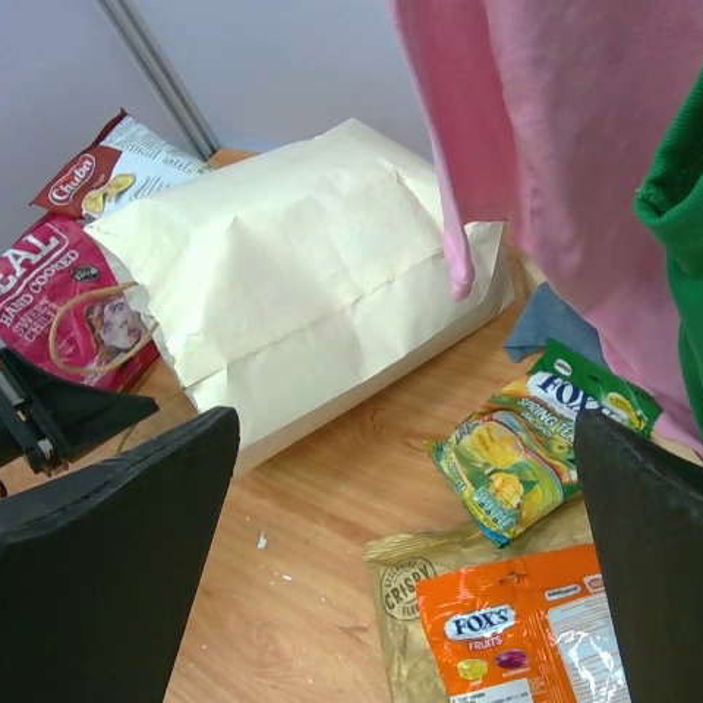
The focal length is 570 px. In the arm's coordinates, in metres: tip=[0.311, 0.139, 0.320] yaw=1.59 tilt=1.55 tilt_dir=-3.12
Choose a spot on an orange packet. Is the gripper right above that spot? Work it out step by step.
Orange packet: at (517, 629)
Spot straight below the gripper: (510, 639)
Gap right in the image ≈ 0.004 m
Gap up in the image ≈ 0.005 m
Image right, in the arm's axes = (cos(yaw), sin(yaw)) = (cos(1.59), sin(1.59)) = (-0.019, 1.000)
Image up, in the arm's axes = (-sin(yaw), cos(yaw)) = (-1.000, -0.019)
Move = gap right × image right + gap up × image up = 0.004 × (-0.019, 1.000) + 0.005 × (-1.000, -0.019) = (-0.005, 0.004) m
New position = tip + move = (0.311, 0.139) + (-0.005, 0.004) = (0.306, 0.143) m
Length of the move = √((-0.005)² + 0.004²) = 0.006 m
Lined up (within 0.02 m)? 0.006 < 0.02, so yes
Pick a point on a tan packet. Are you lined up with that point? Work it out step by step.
Tan packet: at (400, 560)
Spot straight below the gripper: (510, 639)
Gap right in the image ≈ -0.079 m
Gap up in the image ≈ 0.064 m
Image right, in the arm's axes = (cos(yaw), sin(yaw)) = (cos(1.59), sin(1.59)) = (-0.019, 1.000)
Image up, in the arm's axes = (-sin(yaw), cos(yaw)) = (-1.000, -0.019)
Move = gap right × image right + gap up × image up = -0.079 × (-0.019, 1.000) + 0.064 × (-1.000, -0.019) = (-0.062, -0.080) m
New position = tip + move = (0.311, 0.139) + (-0.062, -0.080) = (0.249, 0.059) m
Length of the move = √((-0.062)² + (-0.080)²) = 0.101 m
Lined up (within 0.02 m)? 0.101 ≥ 0.02, so no
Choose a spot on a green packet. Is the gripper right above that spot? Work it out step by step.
Green packet: at (506, 460)
Spot straight below the gripper: (510, 639)
Gap right in the image ≈ 0.006 m
Gap up in the image ≈ 0.120 m
Image right, in the arm's axes = (cos(yaw), sin(yaw)) = (cos(1.59), sin(1.59)) = (-0.019, 1.000)
Image up, in the arm's axes = (-sin(yaw), cos(yaw)) = (-1.000, -0.019)
Move = gap right × image right + gap up × image up = 0.006 × (-0.019, 1.000) + 0.120 × (-1.000, -0.019) = (-0.120, 0.004) m
New position = tip + move = (0.311, 0.139) + (-0.120, 0.004) = (0.191, 0.143) m
Length of the move = √((-0.120)² + 0.004²) = 0.120 m
Lined up (within 0.02 m)? 0.120 ≥ 0.02, so no
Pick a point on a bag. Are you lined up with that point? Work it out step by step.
Bag: at (290, 270)
Spot straight below the gripper: (510, 639)
Gap right in the image ≈ -0.148 m
Gap up in the image ≈ 0.268 m
Image right, in the arm's axes = (cos(yaw), sin(yaw)) = (cos(1.59), sin(1.59)) = (-0.019, 1.000)
Image up, in the arm's axes = (-sin(yaw), cos(yaw)) = (-1.000, -0.019)
Move = gap right × image right + gap up × image up = -0.148 × (-0.019, 1.000) + 0.268 × (-1.000, -0.019) = (-0.265, -0.153) m
New position = tip + move = (0.311, 0.139) + (-0.265, -0.153) = (0.046, -0.014) m
Length of the move = √((-0.265)² + (-0.153)²) = 0.306 m
Lined up (within 0.02 m)? 0.306 ≥ 0.02, so no
